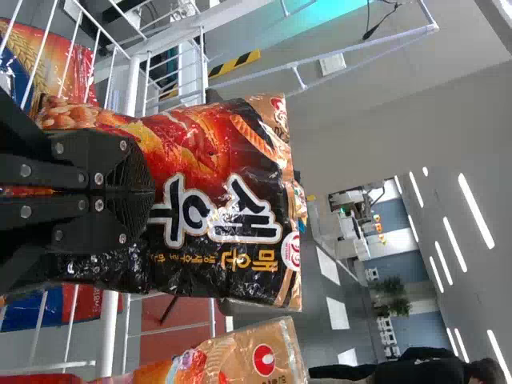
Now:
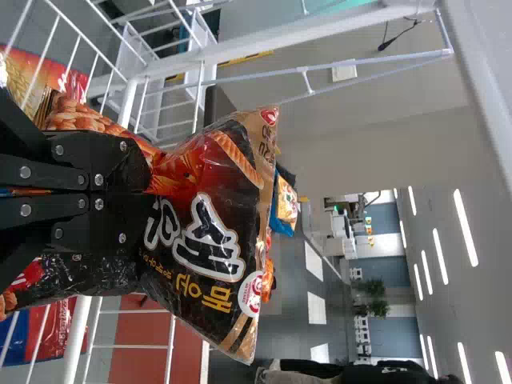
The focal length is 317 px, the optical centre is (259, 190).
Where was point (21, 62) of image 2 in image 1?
[28, 35]
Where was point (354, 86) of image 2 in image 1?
[344, 74]
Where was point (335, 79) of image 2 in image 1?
[325, 73]
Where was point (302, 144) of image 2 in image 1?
[302, 141]
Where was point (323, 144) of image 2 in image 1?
[323, 138]
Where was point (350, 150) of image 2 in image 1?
[350, 141]
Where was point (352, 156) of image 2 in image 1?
[353, 146]
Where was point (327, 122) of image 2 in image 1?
[323, 115]
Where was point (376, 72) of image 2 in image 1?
[364, 60]
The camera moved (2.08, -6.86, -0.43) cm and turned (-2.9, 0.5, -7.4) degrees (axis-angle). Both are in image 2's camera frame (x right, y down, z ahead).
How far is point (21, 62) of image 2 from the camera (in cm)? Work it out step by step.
Match in image 1: (28, 35)
Lens distortion: small
Corrected for the turn = (28, 35) rotated by (2.9, -0.5, 7.4) degrees = (41, -16)
Shift in y = -16 - 62 = -78 px
Pixels from centre = -16 - 190 = -206 px
Depth = (focal length × move down - pixels from centre × move ahead) / shift = (317 × (-6.86) - (-206) × (-0.43)) / (-78) = (-2174.62 - 88.58) / (-78) = -2263.2 / (-78) = 29.0 cm
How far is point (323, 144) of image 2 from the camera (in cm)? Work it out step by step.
Match in image 1: (323, 138)
Lens distortion: small
Corrected for the turn = (323, 138) rotated by (2.9, -0.5, 7.4) degrees = (328, 130)
Shift in y = 130 - 144 = -14 px
Pixels from centre = 130 - 190 = -60 px
Depth = (focal length × move down - pixels from centre × move ahead) / shift = (317 × (-6.86) - (-60) × (-0.43)) / (-14) = (-2174.62 - 25.8) / (-14) = -2200.42 / (-14) = 157.2 cm
